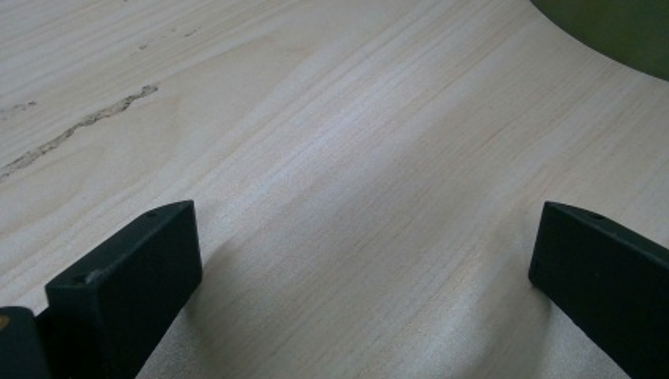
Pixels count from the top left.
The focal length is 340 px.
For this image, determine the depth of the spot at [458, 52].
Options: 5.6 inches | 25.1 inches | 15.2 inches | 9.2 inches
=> 5.6 inches
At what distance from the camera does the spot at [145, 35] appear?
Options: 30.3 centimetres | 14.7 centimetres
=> 14.7 centimetres
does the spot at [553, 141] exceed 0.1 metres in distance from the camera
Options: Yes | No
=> Yes
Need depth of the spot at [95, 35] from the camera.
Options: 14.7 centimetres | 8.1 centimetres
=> 14.7 centimetres
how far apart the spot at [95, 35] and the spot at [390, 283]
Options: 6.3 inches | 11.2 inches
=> 6.3 inches
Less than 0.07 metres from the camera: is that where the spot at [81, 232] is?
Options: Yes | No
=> No
